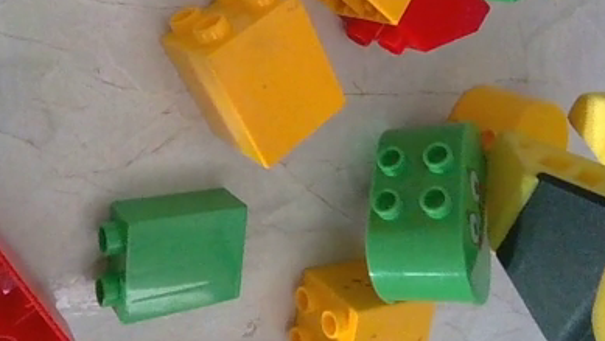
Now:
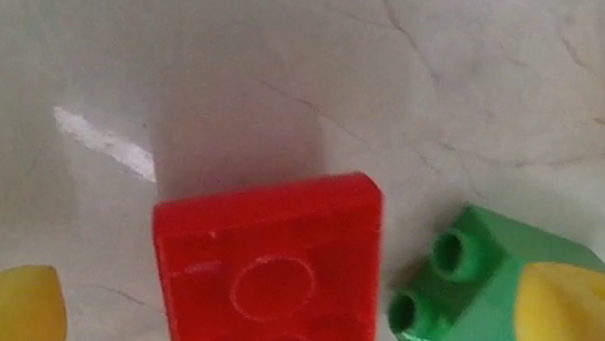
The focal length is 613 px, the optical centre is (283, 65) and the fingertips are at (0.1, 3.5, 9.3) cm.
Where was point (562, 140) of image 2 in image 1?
[148, 135]
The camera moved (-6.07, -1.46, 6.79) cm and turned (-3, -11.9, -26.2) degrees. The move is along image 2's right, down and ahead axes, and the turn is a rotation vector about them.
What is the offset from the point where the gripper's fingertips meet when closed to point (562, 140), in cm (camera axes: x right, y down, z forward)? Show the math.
Match in image 1: (148, 135)
Lens distortion: small
With the camera's turn undone = (148, 135) rotated by (3, 11.9, 26.2) degrees = (264, 66)
Parallax in x = 264 − 562 = -298 px
Pixels from centre = 264 − 283 = -19 px
Depth = (focal length × move right − pixels from centre × move ahead) ÷ parallax = (613 × (-6.07) − (-19) × 6.79) ÷ (-298) = (-3720.91 − (-129.01)) ÷ (-298) = -3591.9 ÷ (-298) = 12.1 cm
Right of the camera = (x − centre x) × depth ÷ focal length = (562 − 283) × 12.1 ÷ 613 = 5.5 cm
Down from the camera = (y − centre y) × depth ÷ focal length = (140 − 65) × 12.1 ÷ 613 = 1.5 cm
Offset = (right, down, depth) − fingertips = (5.5, 1.5, 12.1) − (0.1, 3.5, 9.3) = (5.4, -2.0, 2.8) cm
Is that point where the fingertips would close? no
